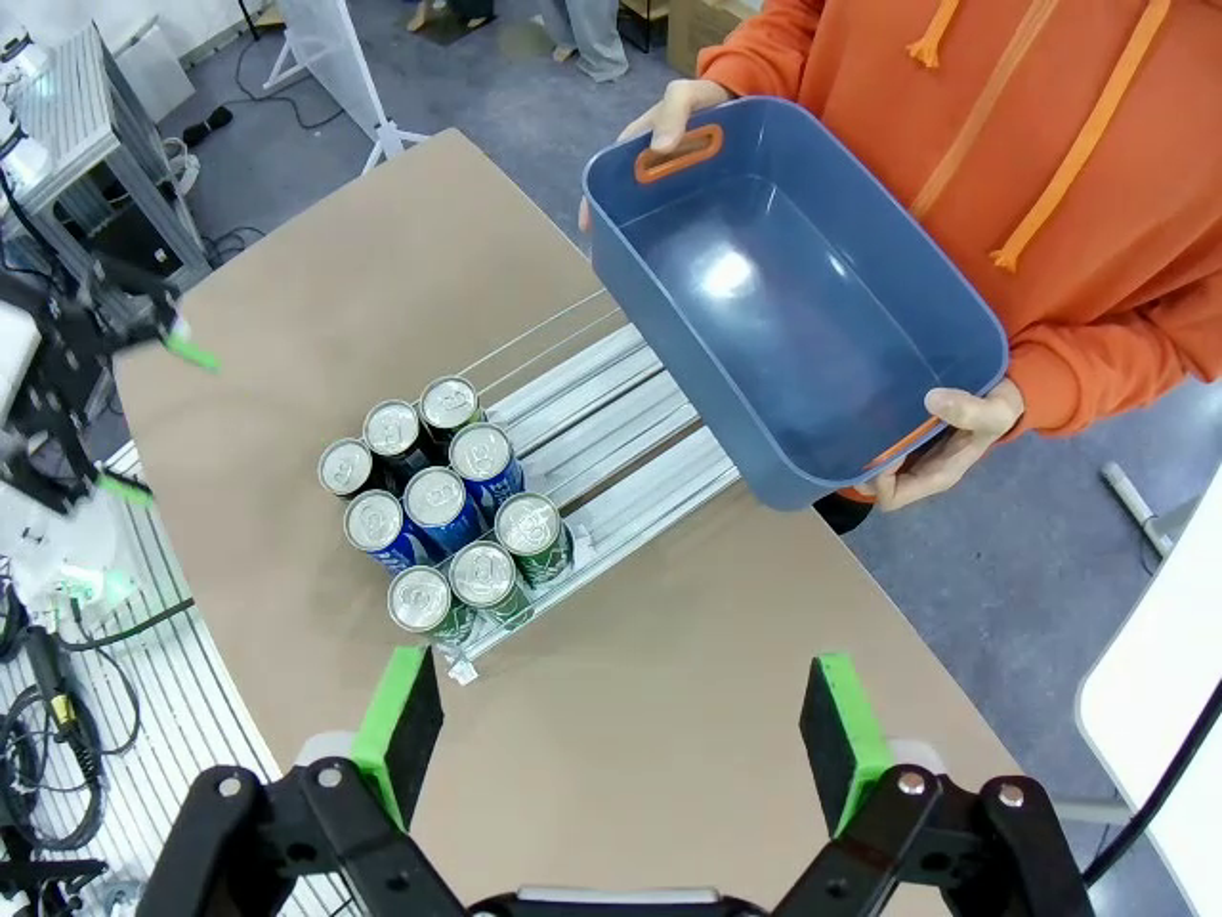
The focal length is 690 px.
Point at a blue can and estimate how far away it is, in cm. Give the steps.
Position in the image: (443, 514)
Edge pixels: (413, 526), (469, 493)
Size in the image = √((469 − 413)² + (526 − 493)²) = 65 px
True size ≈ 5.3 cm
Depth = focal length × true size / size in the image = 690 × 5.3 / 65 = 56.3 cm
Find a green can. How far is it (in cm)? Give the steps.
Position in the image: (485, 583)
Edge pixels: (459, 599), (516, 576)
Size in the image = √((516 − 459)² + (599 − 576)²) = 61 px
True size ≈ 4.8 cm
Depth = focal length × true size / size in the image = 690 × 4.8 / 61 = 54.3 cm
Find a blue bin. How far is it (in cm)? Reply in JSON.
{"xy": [804, 310], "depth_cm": 53.1}
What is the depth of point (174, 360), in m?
0.764
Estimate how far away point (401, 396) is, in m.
0.734
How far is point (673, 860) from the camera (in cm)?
56.4
